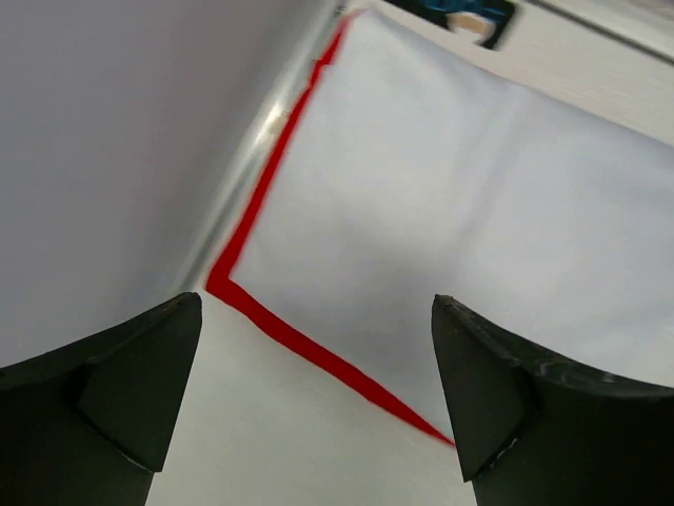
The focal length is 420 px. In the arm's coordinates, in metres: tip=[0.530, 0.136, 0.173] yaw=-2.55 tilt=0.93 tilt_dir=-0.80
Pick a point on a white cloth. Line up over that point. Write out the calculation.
White cloth: pixel (432, 178)
Where the gripper would land: (372, 285)
Offset right in the image ≈ 0.042 m
Offset up in the image ≈ 0.073 m
Image right, in the arm's axes = (cos(yaw), sin(yaw)) = (cos(-2.55), sin(-2.55)) = (-0.830, -0.558)
Image up, in the arm's axes = (-sin(yaw), cos(yaw)) = (0.558, -0.830)
Move = offset right × image right + offset up × image up = 0.042 × (-0.830, -0.558) + 0.073 × (0.558, -0.830) = (0.006, -0.084) m
Goal = tip + move = (0.530, 0.136) + (0.006, -0.084) = (0.536, 0.052) m
Length of the move = √(0.006² + (-0.084)²) = 0.084 m
Lined up before the move (within 0.02 m)? 0.084 ≥ 0.02, so no
